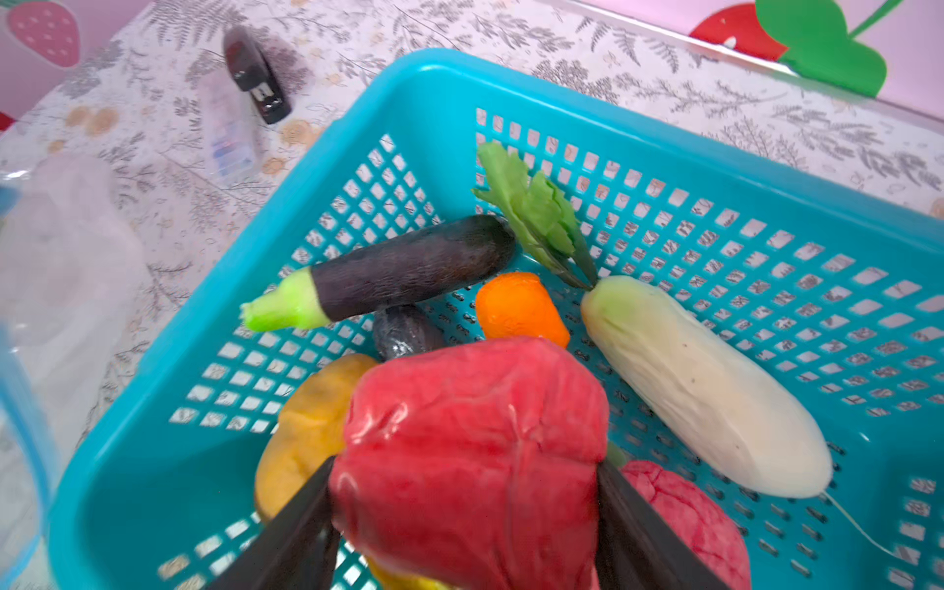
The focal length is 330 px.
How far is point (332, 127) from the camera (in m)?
0.170
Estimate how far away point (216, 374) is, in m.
0.159
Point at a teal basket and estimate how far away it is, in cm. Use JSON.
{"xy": [801, 265], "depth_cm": 14.4}
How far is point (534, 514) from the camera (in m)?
0.077
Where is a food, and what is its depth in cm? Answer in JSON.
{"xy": [516, 310], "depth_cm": 17.6}
